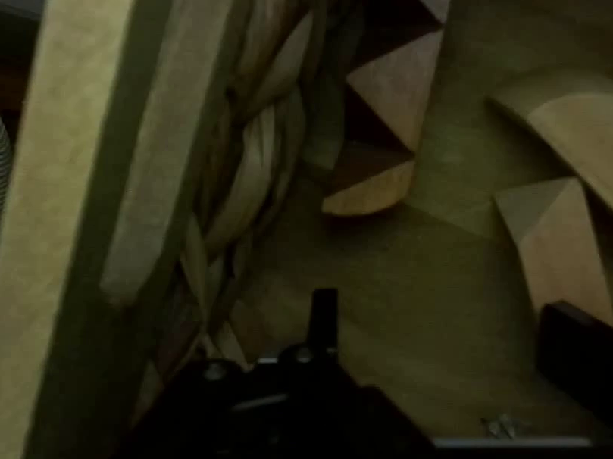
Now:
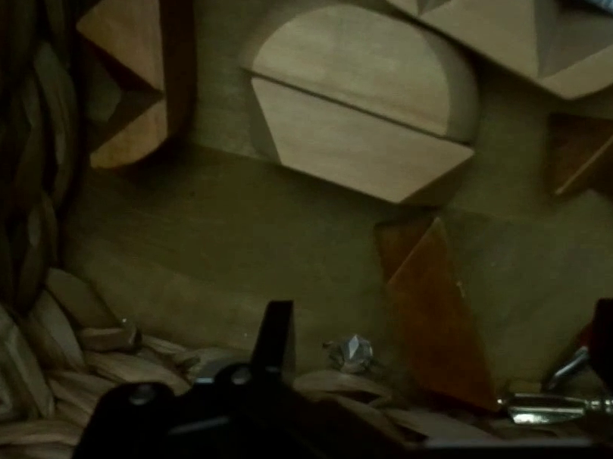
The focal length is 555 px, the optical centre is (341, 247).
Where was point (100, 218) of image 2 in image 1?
[285, 256]
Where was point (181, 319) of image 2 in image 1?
hidden
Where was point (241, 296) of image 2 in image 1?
[408, 356]
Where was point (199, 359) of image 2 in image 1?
hidden
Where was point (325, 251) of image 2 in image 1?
[506, 327]
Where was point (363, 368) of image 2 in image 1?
hidden
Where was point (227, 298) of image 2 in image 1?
[393, 356]
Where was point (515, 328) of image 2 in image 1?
out of view
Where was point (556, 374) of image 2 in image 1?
out of view
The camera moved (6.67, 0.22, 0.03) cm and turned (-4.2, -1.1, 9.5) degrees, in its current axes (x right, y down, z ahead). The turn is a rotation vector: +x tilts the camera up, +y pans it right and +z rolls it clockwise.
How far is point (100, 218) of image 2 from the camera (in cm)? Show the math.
Same point in image 1: (285, 256)
Lens distortion: small
Without the rotation = (285, 256) rotated by (4.2, 1.1, -9.5) degrees = (295, 224)
Disparity in x = 295 - 100 = 195 px
Pixels from centre = 295 - 341 = -46 px
Depth = (focal length * move right - pixels from centre * move ahead) / disparity = (555 * 6.67 - (-46) * 0.03) / 195 = (3701.85 - (-1.38)) / 195 = 3703.23 / 195 = 19.0 cm
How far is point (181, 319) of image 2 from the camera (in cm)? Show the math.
Same point in image 1: hidden, so can't triangulate
Estimated depth: about 19.9 cm
